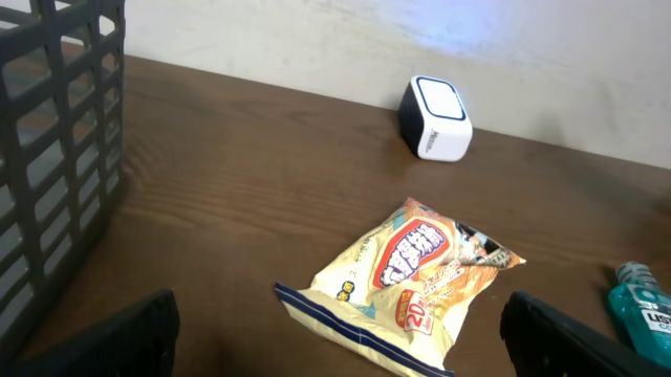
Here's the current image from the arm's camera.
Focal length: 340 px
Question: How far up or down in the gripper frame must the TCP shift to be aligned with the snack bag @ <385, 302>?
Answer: 11.5 cm down

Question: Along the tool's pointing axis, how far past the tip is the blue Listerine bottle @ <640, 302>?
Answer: around 18.2 cm

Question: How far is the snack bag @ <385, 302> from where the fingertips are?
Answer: around 17.0 cm

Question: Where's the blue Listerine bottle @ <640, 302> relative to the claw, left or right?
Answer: right

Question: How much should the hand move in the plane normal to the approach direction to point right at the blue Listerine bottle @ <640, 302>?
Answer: 30.1 cm right, then 17.6 cm down

